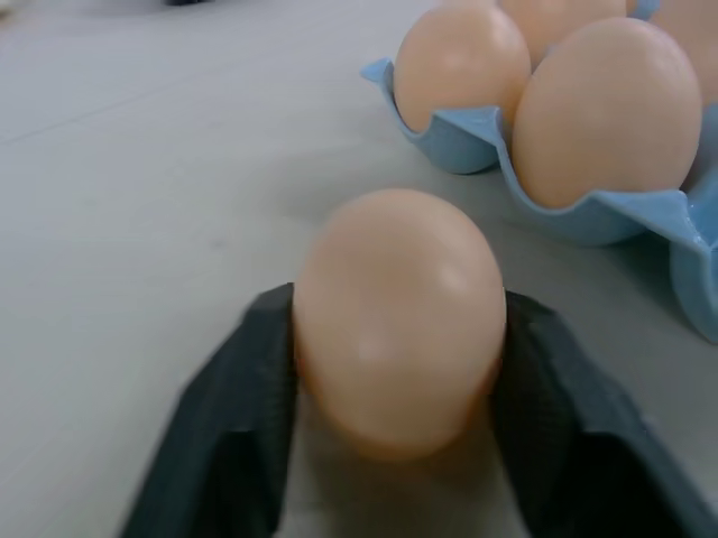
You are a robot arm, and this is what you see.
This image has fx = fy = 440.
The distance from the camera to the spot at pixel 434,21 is 12.2 centimetres.
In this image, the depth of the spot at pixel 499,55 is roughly 11.4 centimetres.
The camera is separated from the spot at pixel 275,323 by 7.8 centimetres.
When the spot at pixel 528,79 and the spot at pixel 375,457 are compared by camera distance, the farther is the spot at pixel 528,79.
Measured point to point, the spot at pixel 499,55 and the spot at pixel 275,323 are 9.1 centimetres apart.
